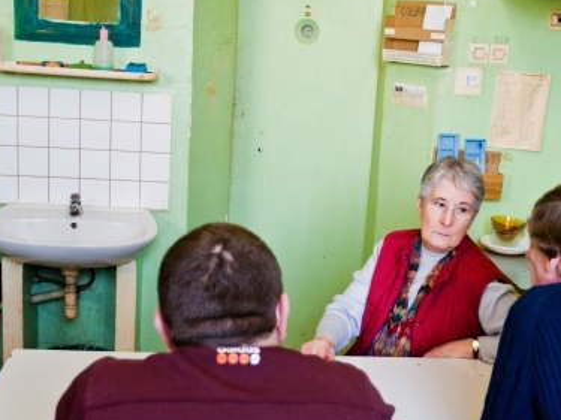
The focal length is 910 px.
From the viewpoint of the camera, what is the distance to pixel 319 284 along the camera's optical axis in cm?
457

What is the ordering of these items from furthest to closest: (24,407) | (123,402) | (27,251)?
(27,251), (24,407), (123,402)

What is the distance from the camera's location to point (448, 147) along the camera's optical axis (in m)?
4.14

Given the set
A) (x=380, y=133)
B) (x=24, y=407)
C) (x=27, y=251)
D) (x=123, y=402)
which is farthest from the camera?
(x=380, y=133)

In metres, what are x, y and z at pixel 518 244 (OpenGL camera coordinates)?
(1.05, -0.15, -3.94)

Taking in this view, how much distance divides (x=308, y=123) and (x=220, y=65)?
53cm

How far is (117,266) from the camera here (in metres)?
3.73

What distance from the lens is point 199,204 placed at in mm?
4141

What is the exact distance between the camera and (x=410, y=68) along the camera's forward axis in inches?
163

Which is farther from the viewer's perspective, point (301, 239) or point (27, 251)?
point (301, 239)

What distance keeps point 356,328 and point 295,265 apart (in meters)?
1.69

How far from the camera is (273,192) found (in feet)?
14.7

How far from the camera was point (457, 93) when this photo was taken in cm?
410

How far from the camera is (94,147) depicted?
147 inches

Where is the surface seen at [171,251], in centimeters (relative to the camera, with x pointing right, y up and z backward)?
(-18, -7, -148)

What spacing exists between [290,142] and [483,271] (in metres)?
1.84

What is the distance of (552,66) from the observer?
13.4 feet

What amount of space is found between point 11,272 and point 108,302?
1.52 feet

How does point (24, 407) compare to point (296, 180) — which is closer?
point (24, 407)

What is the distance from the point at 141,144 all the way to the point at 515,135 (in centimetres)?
170

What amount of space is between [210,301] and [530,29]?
10.0 feet

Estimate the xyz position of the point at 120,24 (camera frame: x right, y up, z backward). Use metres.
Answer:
(-0.63, 0.73, -3.66)

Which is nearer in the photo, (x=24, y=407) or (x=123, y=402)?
(x=123, y=402)
